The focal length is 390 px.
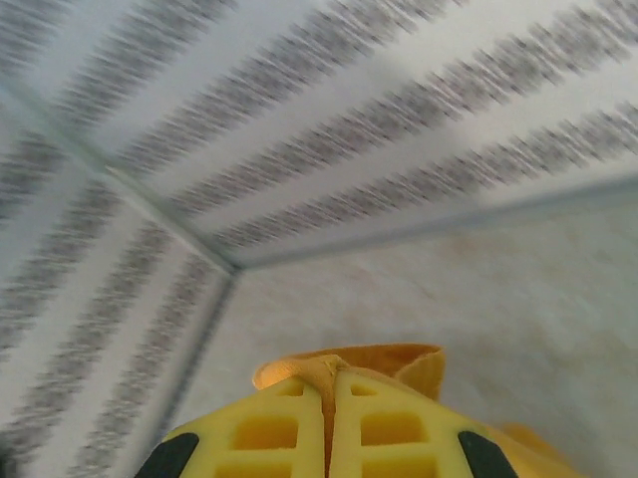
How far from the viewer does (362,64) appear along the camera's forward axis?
50.0 centimetres

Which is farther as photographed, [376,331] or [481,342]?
[376,331]

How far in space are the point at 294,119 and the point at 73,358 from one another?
602 millimetres

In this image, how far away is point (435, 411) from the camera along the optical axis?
70mm

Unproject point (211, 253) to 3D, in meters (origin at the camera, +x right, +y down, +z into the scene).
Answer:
(-0.269, 0.026, 0.982)

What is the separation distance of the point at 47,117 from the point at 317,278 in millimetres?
603

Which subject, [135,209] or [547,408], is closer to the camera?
[547,408]

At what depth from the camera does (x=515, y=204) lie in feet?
1.94

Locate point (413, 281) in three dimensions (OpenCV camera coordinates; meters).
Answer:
(0.148, 0.060, 0.619)

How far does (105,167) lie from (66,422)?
49.5 cm

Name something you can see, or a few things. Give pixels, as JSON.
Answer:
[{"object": "shirt", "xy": [349, 360]}]

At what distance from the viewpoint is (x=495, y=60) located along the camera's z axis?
0.45m

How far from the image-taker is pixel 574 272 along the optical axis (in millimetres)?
473

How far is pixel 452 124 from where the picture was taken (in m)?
0.53

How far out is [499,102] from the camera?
486 millimetres

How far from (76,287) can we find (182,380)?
0.950 ft

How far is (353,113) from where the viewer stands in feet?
1.85
